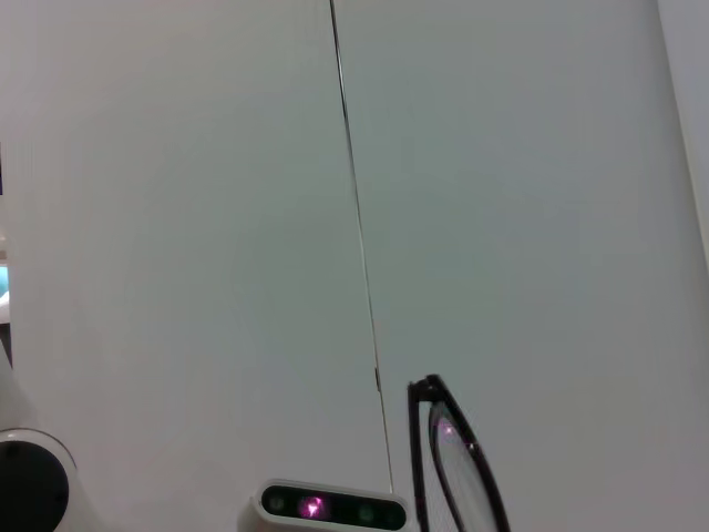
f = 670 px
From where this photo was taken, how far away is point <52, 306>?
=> I'd say 0.667 m.
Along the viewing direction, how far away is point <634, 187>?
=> The depth is 0.726 m.
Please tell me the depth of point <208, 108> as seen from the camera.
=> About 0.691 m from the camera.
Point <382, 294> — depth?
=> 0.696 m, roughly.
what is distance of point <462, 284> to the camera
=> It's roughly 0.703 m from the lens.
